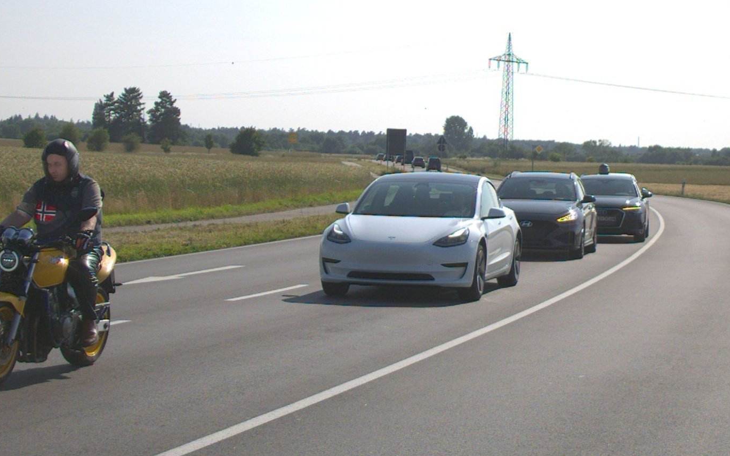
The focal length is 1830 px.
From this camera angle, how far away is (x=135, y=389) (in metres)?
12.1

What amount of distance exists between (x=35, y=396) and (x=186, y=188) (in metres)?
45.2

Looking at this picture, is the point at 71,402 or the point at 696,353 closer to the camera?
the point at 71,402

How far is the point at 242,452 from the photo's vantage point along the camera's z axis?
9.57 m

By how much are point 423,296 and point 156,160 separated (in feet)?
144

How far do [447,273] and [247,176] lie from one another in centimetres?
4414

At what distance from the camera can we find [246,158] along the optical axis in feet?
220

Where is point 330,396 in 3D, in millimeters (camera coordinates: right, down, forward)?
(-228, 1096, 12020)

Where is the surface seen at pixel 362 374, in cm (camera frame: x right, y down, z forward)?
(-2, 105, 1320)

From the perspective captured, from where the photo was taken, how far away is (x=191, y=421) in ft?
34.9

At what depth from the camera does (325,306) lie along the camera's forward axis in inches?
763

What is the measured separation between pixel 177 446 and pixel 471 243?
1127 centimetres

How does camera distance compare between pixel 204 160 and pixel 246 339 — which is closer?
pixel 246 339

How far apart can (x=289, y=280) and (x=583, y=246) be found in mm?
8804

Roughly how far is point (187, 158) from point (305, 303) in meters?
48.2

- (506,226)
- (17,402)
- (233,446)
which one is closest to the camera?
(233,446)

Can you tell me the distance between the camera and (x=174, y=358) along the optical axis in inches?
549

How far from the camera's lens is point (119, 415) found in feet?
35.7

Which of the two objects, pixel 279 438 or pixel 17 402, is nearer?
pixel 279 438

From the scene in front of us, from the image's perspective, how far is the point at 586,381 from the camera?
13.3m

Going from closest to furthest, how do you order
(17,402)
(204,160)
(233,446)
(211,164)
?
1. (233,446)
2. (17,402)
3. (211,164)
4. (204,160)

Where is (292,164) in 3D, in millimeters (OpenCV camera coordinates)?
(-2854, -2469, 71694)

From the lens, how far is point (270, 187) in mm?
66721
